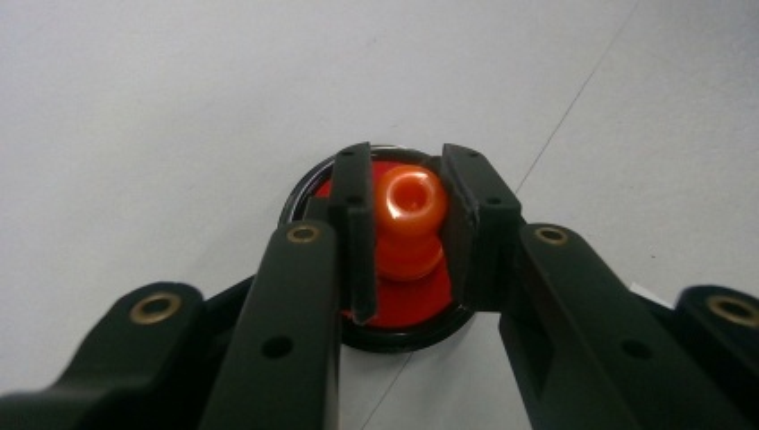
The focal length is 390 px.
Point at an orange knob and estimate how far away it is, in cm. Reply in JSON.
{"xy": [409, 192], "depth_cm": 10.3}
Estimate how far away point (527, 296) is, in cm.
7.3
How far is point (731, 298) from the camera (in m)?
0.062
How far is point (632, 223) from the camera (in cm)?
14.6
